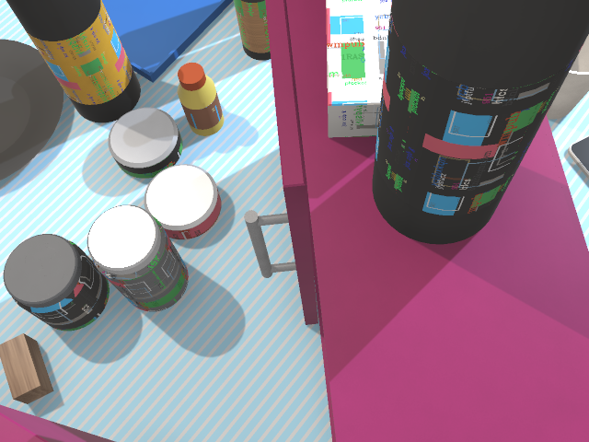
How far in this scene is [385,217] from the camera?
0.377 meters

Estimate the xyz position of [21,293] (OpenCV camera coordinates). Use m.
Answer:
(-0.266, 0.070, 0.619)

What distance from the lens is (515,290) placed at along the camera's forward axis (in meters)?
0.357

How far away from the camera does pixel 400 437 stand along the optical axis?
32.8 cm

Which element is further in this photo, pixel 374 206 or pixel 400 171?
pixel 374 206

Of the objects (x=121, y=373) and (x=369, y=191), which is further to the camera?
(x=121, y=373)

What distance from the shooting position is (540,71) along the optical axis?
0.749 feet

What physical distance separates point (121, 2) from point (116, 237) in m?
0.442

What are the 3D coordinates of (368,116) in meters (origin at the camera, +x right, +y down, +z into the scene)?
(0.045, -0.063, 0.383)

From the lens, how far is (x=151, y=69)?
83.9 cm

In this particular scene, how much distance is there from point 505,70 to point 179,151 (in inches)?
23.24

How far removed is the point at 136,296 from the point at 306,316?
0.174 m

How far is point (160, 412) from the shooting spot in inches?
25.86

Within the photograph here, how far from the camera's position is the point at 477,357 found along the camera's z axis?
1.123ft

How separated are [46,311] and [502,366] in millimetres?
461

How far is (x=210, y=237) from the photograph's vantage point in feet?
2.415

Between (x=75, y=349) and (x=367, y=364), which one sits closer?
(x=367, y=364)

